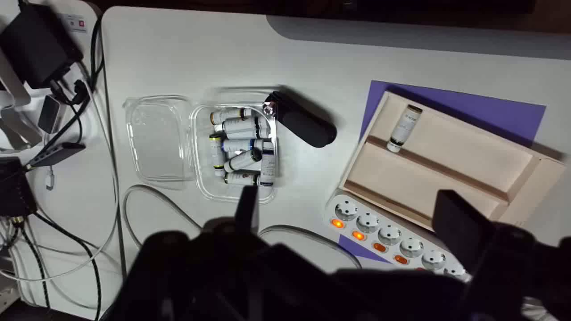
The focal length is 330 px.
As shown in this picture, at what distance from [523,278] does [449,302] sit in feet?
0.069

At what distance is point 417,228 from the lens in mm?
566

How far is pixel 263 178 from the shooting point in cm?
58.6

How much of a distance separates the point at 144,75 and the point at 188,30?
0.126 metres

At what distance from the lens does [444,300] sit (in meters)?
0.085

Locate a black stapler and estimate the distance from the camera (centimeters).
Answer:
(308, 127), 53.1 centimeters

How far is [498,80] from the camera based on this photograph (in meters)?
0.491

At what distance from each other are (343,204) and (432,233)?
0.162 metres

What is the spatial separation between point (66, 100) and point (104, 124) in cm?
8.5

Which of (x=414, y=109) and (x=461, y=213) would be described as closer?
(x=461, y=213)

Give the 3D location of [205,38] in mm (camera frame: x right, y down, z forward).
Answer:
(-141, -215, 568)

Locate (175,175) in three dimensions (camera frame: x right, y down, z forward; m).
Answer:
(-0.227, 0.028, 0.668)

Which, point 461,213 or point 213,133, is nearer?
point 461,213

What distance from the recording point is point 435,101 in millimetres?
518

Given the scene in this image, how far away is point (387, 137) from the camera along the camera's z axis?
0.543m

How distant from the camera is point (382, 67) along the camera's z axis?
0.520m

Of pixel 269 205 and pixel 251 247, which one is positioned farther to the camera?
pixel 269 205

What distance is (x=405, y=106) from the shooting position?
20.46 inches

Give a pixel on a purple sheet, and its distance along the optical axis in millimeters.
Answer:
[482,107], 506 millimeters
